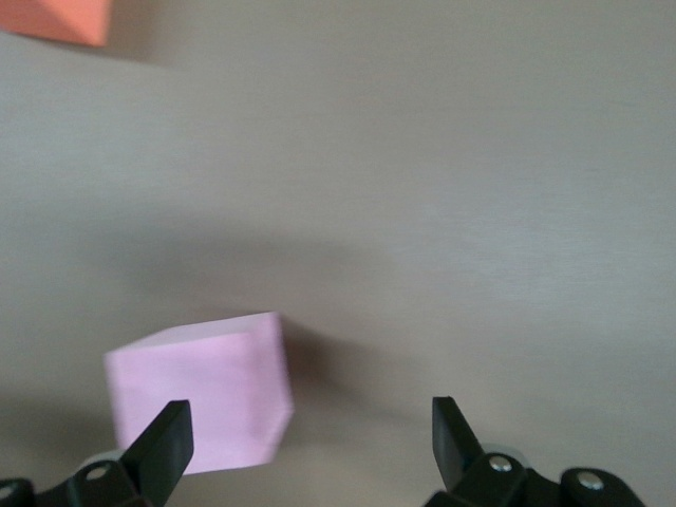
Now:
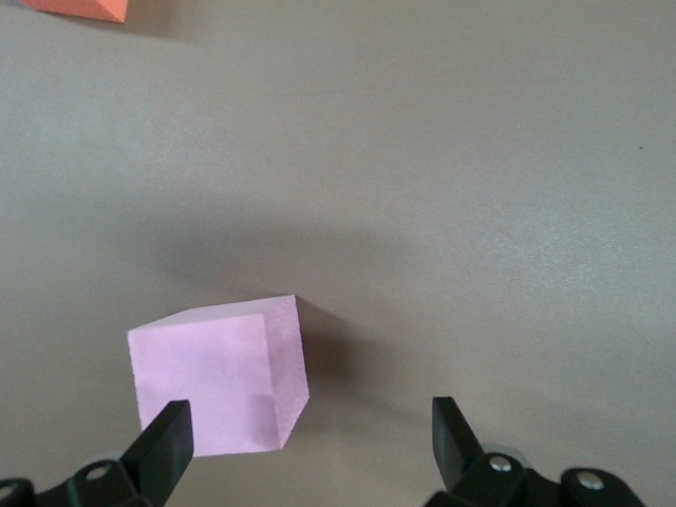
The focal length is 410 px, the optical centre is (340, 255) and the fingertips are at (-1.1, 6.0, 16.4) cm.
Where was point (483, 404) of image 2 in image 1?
[471, 409]
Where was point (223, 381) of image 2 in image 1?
[208, 399]
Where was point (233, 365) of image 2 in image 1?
[218, 383]
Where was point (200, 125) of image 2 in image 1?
[177, 147]
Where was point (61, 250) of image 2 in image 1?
[35, 271]
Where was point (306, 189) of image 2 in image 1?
[284, 209]
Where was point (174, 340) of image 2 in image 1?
[156, 360]
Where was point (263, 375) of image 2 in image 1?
[249, 392]
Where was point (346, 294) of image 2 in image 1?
[326, 308]
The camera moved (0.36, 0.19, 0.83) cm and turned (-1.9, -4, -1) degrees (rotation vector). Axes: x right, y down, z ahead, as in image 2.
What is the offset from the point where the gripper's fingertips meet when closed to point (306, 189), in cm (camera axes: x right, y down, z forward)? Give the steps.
In image 1: (284, 209)
Lens distortion: small
With the camera's turn undone = (284, 209) rotated by (1.9, 4, 1) degrees = (314, 195)
Shift in x = 314 - 306 = 8 px, too small to triangulate
Estimated depth: about 22.4 cm
Right of the camera = (x - centre x) * depth / focal length = (306 - 340) * 22.4 / 410 = -1.9 cm
Down from the camera = (y - centre y) * depth / focal length = (189 - 255) * 22.4 / 410 = -3.6 cm
From the fingertips = (right, down, depth) - fingertips = (-1.9, -3.6, 22.4) - (-1.1, 6.0, 16.4) = (-0.8, -9.6, 6.0) cm
If I closed now, would that point be between the fingertips? no
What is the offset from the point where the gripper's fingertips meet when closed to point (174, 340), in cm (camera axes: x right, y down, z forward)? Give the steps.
In image 1: (156, 360)
Lens distortion: small
With the camera's turn undone = (156, 360) rotated by (1.9, 4, 1) degrees = (189, 340)
Shift in x = 189 - 174 = 15 px
Pixels from centre = 189 - 340 = -151 px
Depth = (focal length * move right - pixels from centre * move ahead) / shift = (410 * 0.36 - (-151) * 0.83) / 15 = (147.6 - (-125.33)) / 15 = 272.93 / 15 = 18.2 cm
Right of the camera = (x - centre x) * depth / focal length = (174 - 340) * 18.2 / 410 = -7.4 cm
Down from the camera = (y - centre y) * depth / focal length = (340 - 255) * 18.2 / 410 = 3.8 cm
From the fingertips = (right, down, depth) - fingertips = (-7.4, 3.8, 18.2) - (-1.1, 6.0, 16.4) = (-6.3, -2.2, 1.8) cm
If I closed now, would that point be between the fingertips? no
